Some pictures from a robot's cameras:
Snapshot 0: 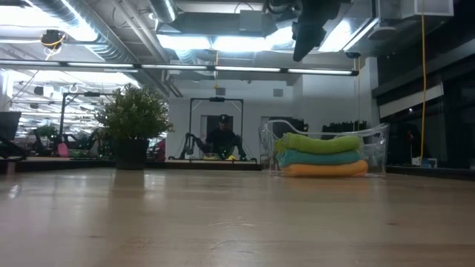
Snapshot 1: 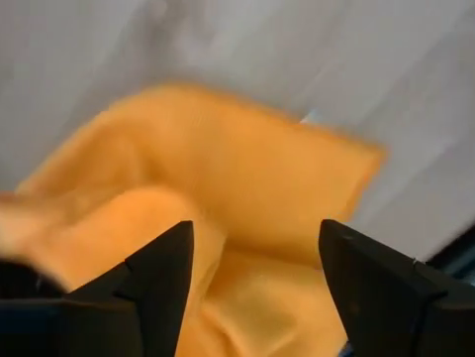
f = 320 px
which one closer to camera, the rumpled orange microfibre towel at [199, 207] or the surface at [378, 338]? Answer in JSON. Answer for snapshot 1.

{"answer": "surface at [378, 338]"}

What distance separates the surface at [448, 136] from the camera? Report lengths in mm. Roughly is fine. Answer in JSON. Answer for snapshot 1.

{"answer_mm": 186}

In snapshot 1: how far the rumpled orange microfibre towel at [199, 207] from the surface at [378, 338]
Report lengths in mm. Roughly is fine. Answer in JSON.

{"answer_mm": 142}

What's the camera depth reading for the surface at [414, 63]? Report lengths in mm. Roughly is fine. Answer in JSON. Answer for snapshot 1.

{"answer_mm": 177}

